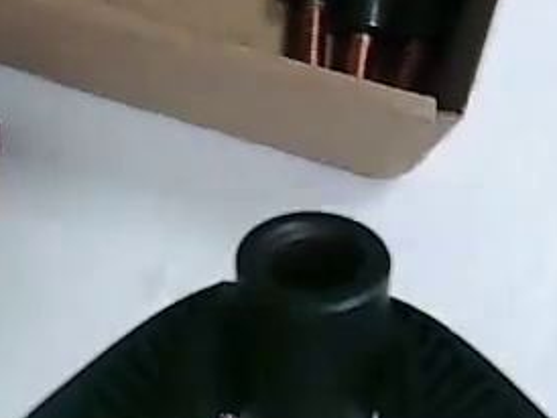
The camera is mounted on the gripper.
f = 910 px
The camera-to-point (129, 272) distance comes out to 0.290 meters.
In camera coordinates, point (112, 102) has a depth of 0.304 meters.
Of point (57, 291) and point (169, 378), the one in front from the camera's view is point (169, 378).
